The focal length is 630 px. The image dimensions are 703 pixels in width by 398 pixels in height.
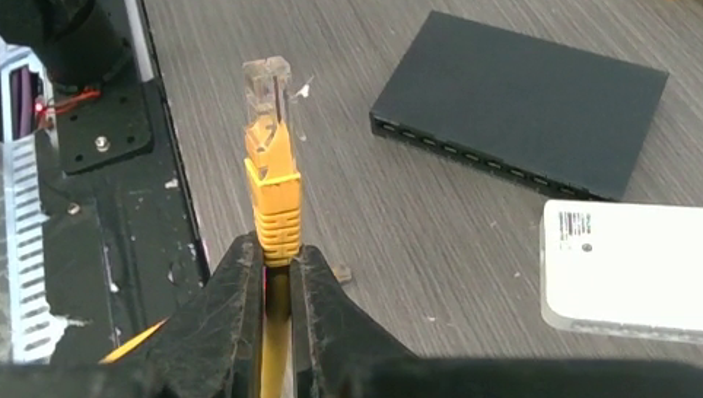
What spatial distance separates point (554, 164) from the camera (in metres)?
0.380

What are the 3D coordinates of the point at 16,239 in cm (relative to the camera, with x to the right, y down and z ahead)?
(-23.2, 2.9, 41.6)

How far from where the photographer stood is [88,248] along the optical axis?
40.6 cm

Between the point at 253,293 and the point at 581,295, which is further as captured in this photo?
the point at 581,295

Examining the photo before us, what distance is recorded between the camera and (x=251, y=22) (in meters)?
0.499

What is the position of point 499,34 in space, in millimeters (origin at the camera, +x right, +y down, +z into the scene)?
(99, -111, 432)

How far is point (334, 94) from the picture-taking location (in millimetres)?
454

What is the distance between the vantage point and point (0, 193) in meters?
0.438

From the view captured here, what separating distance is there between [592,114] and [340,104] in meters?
0.163

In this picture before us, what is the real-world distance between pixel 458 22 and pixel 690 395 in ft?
1.409

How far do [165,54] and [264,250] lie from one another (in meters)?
0.406

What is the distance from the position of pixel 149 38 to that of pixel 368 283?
11.14 inches

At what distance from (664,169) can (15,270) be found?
41.8 cm

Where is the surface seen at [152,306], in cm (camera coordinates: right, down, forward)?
(-12.4, 6.7, 38.5)

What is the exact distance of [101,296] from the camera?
38.8 cm

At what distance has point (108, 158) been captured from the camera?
436mm

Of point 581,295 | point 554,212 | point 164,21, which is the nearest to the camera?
point 581,295

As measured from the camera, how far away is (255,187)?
4.81 inches

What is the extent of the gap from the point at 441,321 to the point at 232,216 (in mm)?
149

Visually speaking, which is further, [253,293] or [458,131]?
[458,131]

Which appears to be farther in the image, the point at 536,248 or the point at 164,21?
the point at 164,21

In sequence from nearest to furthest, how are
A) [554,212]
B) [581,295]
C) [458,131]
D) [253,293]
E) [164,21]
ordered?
[253,293] → [581,295] → [554,212] → [458,131] → [164,21]

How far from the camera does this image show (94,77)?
458mm
